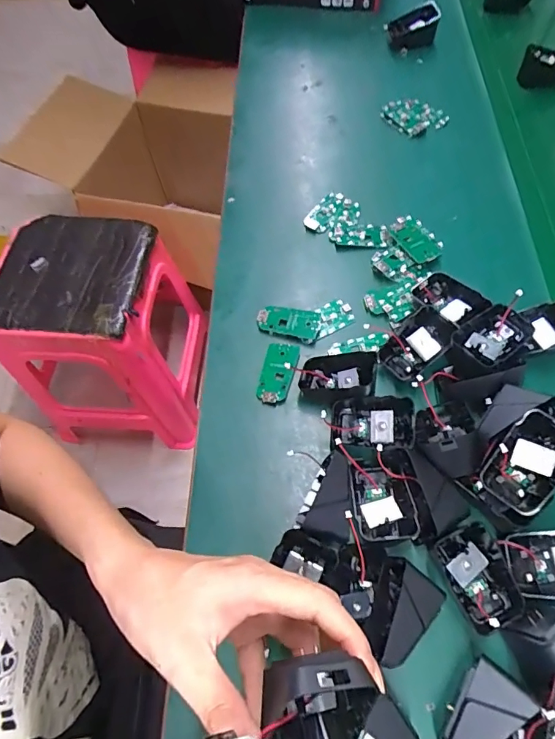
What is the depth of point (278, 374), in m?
0.422
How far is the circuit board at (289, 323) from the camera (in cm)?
45.3
